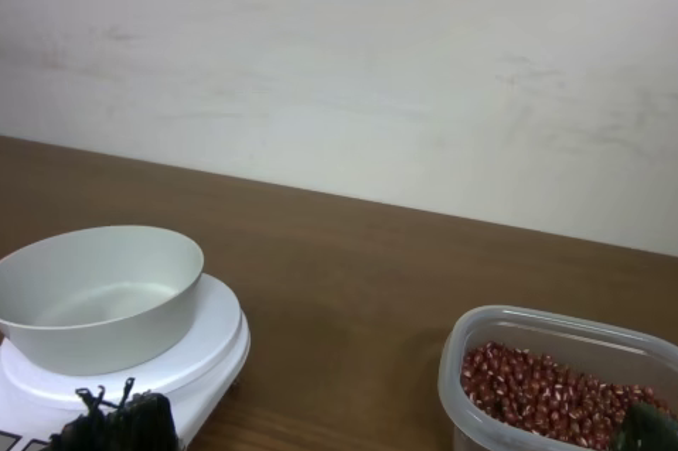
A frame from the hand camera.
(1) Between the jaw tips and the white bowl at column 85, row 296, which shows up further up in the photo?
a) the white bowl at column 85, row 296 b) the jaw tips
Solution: a) the white bowl at column 85, row 296
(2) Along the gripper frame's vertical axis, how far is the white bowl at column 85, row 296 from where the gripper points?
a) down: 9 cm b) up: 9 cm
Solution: a) down: 9 cm
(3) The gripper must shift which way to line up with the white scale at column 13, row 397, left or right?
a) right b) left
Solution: b) left
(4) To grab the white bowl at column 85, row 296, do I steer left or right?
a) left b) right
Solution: a) left
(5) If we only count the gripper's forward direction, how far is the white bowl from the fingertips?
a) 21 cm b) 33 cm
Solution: a) 21 cm
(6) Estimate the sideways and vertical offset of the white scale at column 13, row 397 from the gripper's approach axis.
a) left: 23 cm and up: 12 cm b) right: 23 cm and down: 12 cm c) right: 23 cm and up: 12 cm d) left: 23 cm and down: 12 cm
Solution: d) left: 23 cm and down: 12 cm
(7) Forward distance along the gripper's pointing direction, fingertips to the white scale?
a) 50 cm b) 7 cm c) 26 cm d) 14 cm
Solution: d) 14 cm
